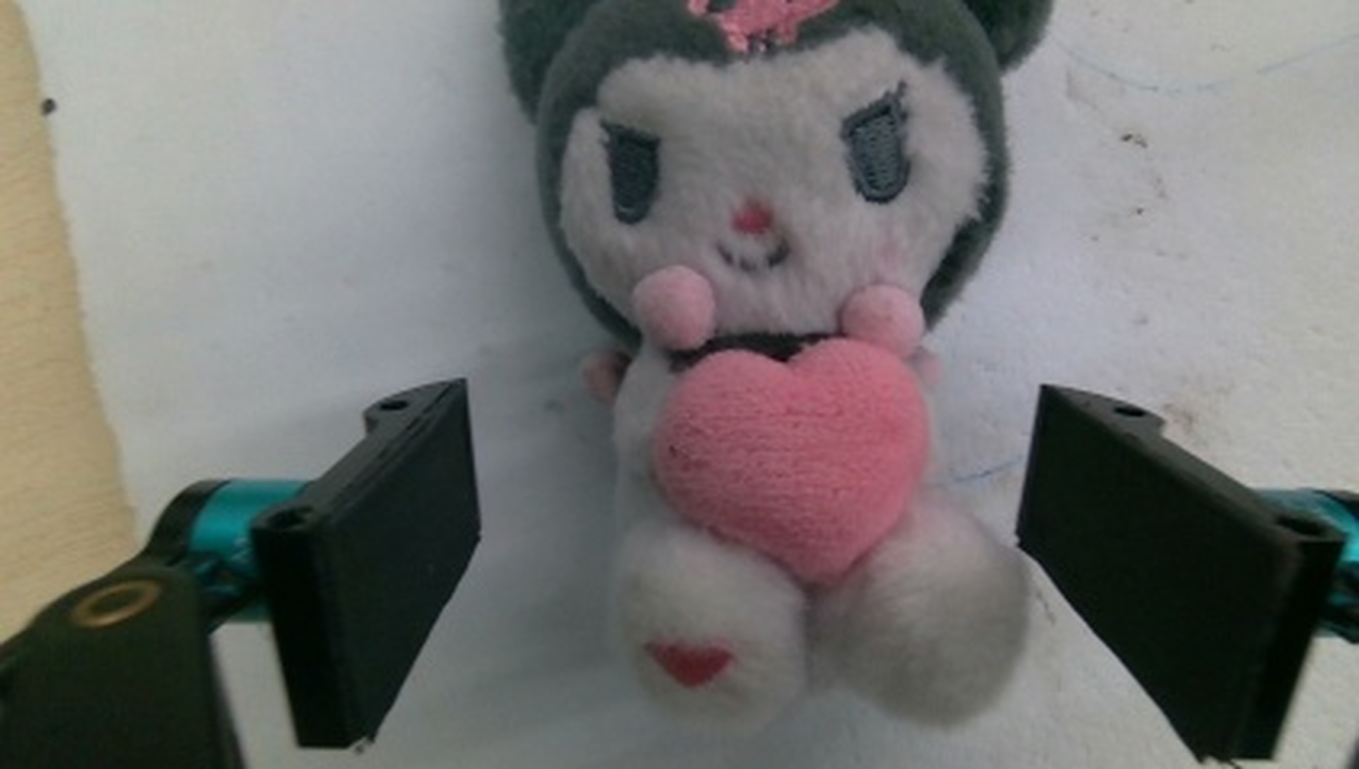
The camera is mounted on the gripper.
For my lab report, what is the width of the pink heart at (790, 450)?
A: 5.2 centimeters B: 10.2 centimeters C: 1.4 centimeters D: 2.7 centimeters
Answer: D
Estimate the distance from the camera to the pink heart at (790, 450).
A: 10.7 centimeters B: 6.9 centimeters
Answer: B
